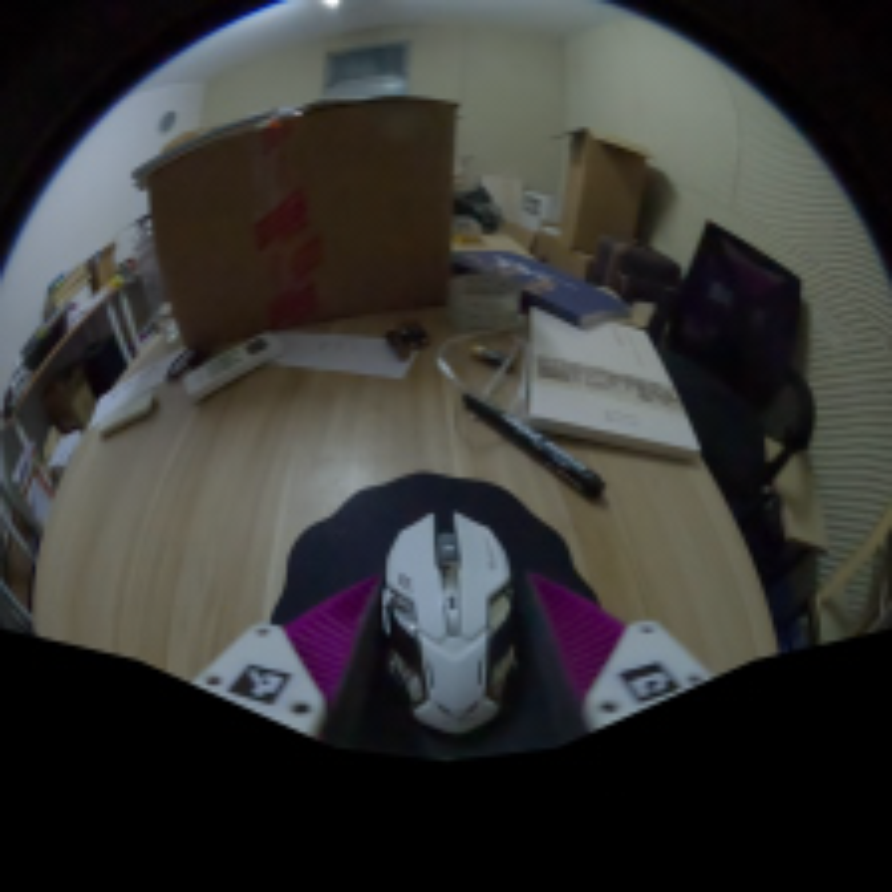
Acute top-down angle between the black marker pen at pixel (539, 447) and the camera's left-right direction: 48°
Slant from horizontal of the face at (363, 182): 89°
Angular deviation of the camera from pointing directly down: 44°
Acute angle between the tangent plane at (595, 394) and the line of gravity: 88°
